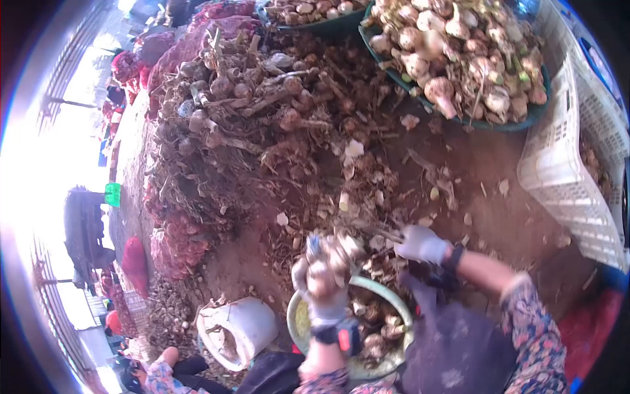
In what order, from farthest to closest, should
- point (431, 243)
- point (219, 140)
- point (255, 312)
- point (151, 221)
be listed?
point (151, 221), point (255, 312), point (219, 140), point (431, 243)

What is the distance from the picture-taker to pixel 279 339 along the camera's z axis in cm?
66.4

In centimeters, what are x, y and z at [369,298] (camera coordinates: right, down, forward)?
(10.9, 26.0, 49.6)

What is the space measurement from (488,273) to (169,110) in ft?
2.62

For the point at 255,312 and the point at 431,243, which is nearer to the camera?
the point at 431,243

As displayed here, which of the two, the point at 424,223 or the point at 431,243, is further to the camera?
the point at 424,223

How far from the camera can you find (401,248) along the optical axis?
1.314 feet

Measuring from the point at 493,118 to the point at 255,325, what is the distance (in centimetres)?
87.2

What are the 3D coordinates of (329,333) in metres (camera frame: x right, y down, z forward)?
(0.001, 0.226, 0.296)

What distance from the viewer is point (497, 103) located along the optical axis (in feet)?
0.79

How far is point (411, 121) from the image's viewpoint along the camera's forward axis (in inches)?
19.22

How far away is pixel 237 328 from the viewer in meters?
0.50

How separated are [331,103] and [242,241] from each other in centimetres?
58.6

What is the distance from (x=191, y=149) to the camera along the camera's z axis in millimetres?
410

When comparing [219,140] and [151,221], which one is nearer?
[219,140]

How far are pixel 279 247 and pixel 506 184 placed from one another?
717 millimetres

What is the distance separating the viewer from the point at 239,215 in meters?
0.69

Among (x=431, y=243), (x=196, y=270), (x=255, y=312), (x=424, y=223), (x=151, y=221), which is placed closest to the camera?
(x=431, y=243)

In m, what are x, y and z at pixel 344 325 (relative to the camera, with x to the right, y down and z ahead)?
(0.024, 0.198, 0.283)

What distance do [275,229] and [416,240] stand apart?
17.99 inches

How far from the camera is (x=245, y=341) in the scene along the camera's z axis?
0.48 metres

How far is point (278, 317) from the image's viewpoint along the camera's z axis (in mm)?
656

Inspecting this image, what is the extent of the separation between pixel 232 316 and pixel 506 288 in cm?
72.3
